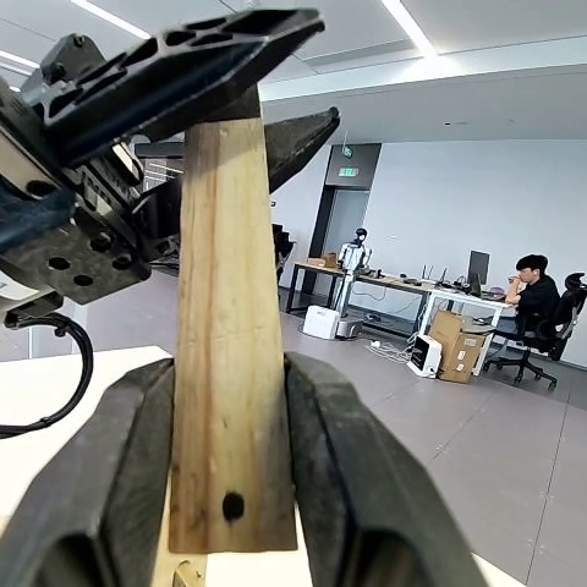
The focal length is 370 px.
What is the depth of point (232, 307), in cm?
9.6
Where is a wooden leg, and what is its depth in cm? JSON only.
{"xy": [231, 489], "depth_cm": 8.2}
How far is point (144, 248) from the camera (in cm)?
15.9
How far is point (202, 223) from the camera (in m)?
0.106
